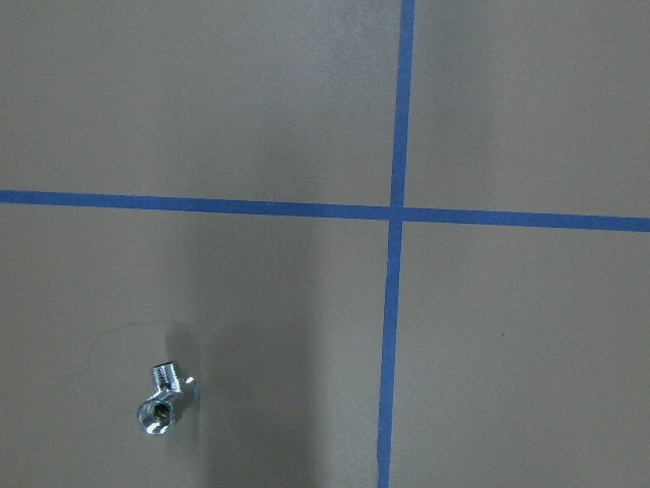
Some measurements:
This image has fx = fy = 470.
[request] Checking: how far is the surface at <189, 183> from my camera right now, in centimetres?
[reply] 35.6 cm
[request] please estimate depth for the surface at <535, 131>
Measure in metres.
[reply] 0.339 m
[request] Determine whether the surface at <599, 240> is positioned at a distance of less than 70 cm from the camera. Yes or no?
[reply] yes
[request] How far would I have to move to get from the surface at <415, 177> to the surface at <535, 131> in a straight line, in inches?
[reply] 3.6 in
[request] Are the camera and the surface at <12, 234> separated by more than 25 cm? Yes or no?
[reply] yes
